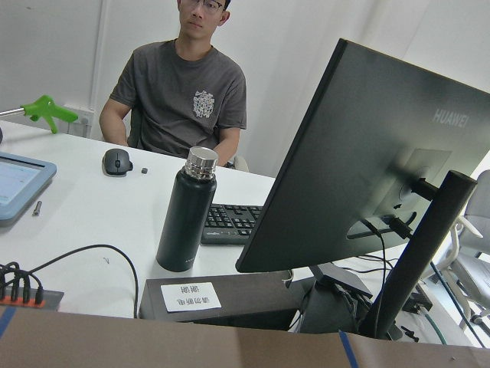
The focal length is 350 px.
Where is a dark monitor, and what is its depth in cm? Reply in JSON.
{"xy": [387, 123], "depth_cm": 45.3}
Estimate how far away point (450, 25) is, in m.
1.550
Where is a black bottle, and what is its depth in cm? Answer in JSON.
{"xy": [194, 185], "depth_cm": 56.8}
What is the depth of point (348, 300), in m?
0.670
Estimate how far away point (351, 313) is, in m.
0.646
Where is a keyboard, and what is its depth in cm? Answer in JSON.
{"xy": [230, 222], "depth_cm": 79.2}
